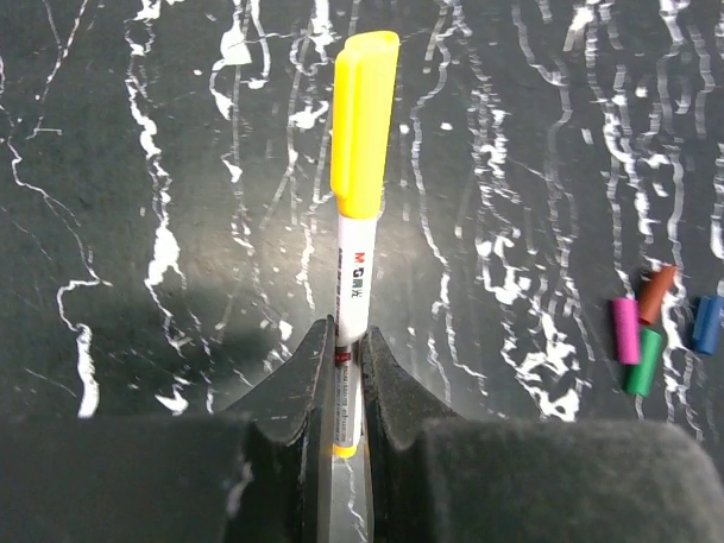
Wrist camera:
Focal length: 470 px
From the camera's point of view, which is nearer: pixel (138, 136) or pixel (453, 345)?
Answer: pixel (138, 136)
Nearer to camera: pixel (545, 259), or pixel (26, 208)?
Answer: pixel (26, 208)
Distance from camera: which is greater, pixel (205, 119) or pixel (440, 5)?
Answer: pixel (440, 5)
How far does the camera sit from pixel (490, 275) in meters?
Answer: 0.274
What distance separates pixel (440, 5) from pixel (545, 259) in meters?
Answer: 0.163
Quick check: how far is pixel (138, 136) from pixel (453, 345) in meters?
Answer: 0.195
